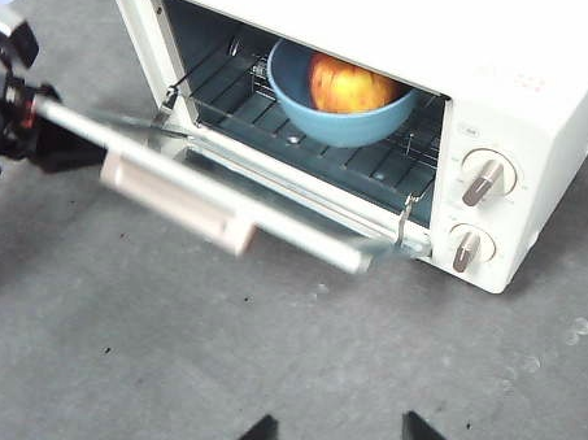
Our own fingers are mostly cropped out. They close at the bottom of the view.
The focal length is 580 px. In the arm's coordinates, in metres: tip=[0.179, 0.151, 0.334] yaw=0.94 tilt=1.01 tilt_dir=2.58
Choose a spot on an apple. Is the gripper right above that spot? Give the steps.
Apple: pixel (349, 82)
Spot straight below the gripper: below the picture
Error right in the picture ≈ -0.007 m
Error up in the picture ≈ 0.315 m
Picture right, in the arm's axes = (cos(yaw), sin(yaw)) = (cos(0.94), sin(0.94)) = (0.590, 0.808)
Picture up, in the arm's axes = (-sin(yaw), cos(yaw)) = (-0.808, 0.590)
Move = error right × picture right + error up × picture up = -0.007 × (0.590, 0.808) + 0.315 × (-0.808, 0.590) = (-0.259, 0.180) m
Goal = tip + move = (0.179, 0.151) + (-0.259, 0.180) = (-0.080, 0.331) m
Distance to move = √((-0.259)² + 0.180²) = 0.315 m
Lined up (within 0.02 m)? 0.315 ≥ 0.02, so no
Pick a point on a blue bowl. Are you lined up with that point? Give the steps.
Blue bowl: pixel (345, 127)
Spot straight below the gripper: below the picture
Error right in the picture ≈ -0.012 m
Error up in the picture ≈ 0.296 m
Picture right, in the arm's axes = (cos(yaw), sin(yaw)) = (cos(0.94), sin(0.94)) = (0.590, 0.808)
Picture up, in the arm's axes = (-sin(yaw), cos(yaw)) = (-0.808, 0.590)
Move = error right × picture right + error up × picture up = -0.012 × (0.590, 0.808) + 0.296 × (-0.808, 0.590) = (-0.246, 0.165) m
Goal = tip + move = (0.179, 0.151) + (-0.246, 0.165) = (-0.067, 0.316) m
Distance to move = √((-0.246)² + 0.165²) = 0.296 m
Lined up (within 0.02 m)? 0.296 ≥ 0.02, so no
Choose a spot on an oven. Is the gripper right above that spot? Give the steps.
Oven: pixel (522, 100)
Spot straight below the gripper: below the picture
Error right in the picture ≈ 0.094 m
Error up in the picture ≈ 0.239 m
Picture right, in the arm's axes = (cos(yaw), sin(yaw)) = (cos(0.94), sin(0.94)) = (0.590, 0.808)
Picture up, in the arm's axes = (-sin(yaw), cos(yaw)) = (-0.808, 0.590)
Move = error right × picture right + error up × picture up = 0.094 × (0.590, 0.808) + 0.239 × (-0.808, 0.590) = (-0.138, 0.217) m
Goal = tip + move = (0.179, 0.151) + (-0.138, 0.217) = (0.041, 0.368) m
Distance to move = √((-0.138)² + 0.217²) = 0.257 m
Lined up (within 0.02 m)? 0.257 ≥ 0.02, so no
